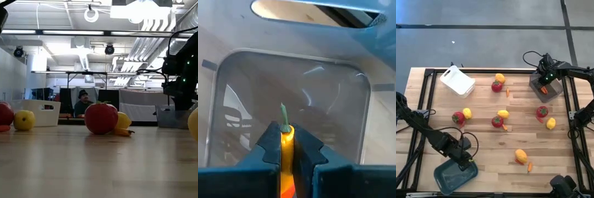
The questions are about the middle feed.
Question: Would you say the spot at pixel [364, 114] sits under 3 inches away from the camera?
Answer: no

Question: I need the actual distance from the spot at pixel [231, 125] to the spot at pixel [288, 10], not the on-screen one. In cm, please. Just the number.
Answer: 10.1

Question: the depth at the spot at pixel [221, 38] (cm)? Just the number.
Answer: 13.2

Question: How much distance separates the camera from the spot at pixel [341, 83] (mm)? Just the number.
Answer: 146

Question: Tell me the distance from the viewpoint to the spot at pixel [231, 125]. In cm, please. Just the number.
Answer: 13.6

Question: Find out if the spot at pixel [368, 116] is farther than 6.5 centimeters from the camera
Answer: yes

